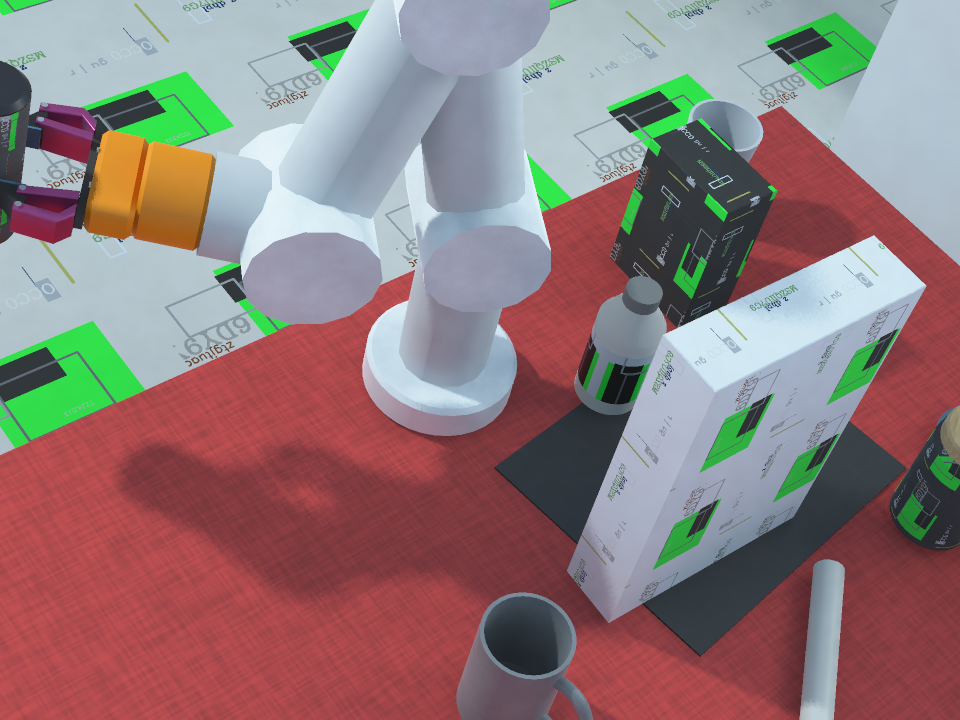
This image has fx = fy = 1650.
Q: Of the point at (906,275) and the box @ (692,220), which one is farther from the camera?
A: Out of the box @ (692,220) and the point at (906,275), the one further from the camera is the box @ (692,220).
Q: Does the point at (731,144) appear closer to the camera than the bottle @ (621,348) in this picture? Yes or no?
A: No
Q: which is deeper the point at (683,534) or the point at (713,100)
A: Of the pair the point at (683,534) and the point at (713,100), the one farther out is the point at (713,100).
Q: Which is further off, the point at (24,591) or the point at (557,254)?
A: From the camera's viewpoint, the farther of the point at (24,591) and the point at (557,254) is the point at (557,254).
Q: Is the point at (625,490) less than 0.8 m from the camera? Yes or no?
A: No
